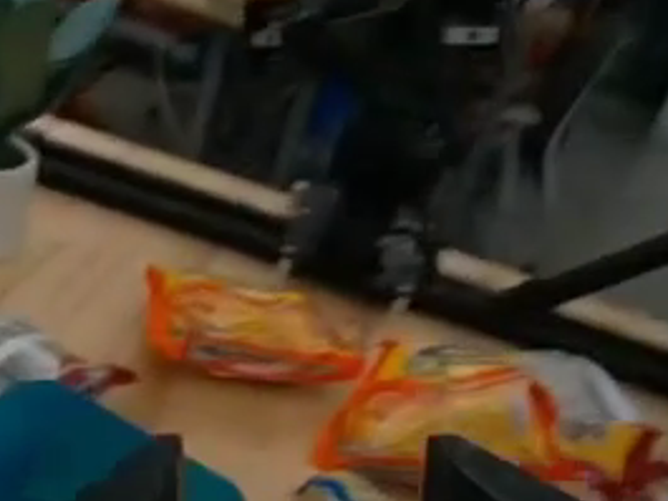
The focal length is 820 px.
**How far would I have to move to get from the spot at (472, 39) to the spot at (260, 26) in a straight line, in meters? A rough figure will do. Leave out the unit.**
0.15

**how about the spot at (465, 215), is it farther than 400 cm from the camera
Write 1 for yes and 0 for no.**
0

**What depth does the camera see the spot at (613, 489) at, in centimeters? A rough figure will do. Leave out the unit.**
51

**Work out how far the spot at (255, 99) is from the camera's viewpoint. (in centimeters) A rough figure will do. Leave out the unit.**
319

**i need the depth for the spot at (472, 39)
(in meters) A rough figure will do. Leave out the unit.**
0.53

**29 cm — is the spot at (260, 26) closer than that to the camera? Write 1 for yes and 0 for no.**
0

